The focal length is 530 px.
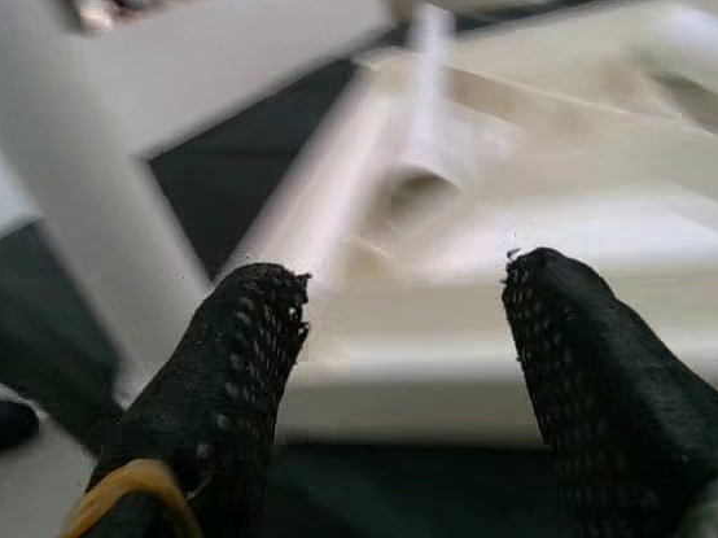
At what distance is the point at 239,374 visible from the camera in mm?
68

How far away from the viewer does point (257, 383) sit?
0.238 ft

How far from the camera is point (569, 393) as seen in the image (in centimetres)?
7.3

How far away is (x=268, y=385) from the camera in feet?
0.255

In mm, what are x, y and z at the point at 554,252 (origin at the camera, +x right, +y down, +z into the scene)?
(34, -3, 91)

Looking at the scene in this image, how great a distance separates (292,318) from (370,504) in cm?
8.5

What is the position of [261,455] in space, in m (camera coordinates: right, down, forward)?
(-0.013, 0.025, 0.069)

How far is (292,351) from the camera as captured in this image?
0.093 m

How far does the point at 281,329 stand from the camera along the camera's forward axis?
8.8cm

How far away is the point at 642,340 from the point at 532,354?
2.2 centimetres

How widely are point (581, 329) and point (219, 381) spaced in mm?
48

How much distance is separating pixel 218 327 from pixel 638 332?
57 millimetres

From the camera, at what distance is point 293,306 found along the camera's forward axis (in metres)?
0.095

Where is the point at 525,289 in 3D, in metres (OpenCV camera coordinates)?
(0.029, 0.004, 0.091)

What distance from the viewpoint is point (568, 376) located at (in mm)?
74

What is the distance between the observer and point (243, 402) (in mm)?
66
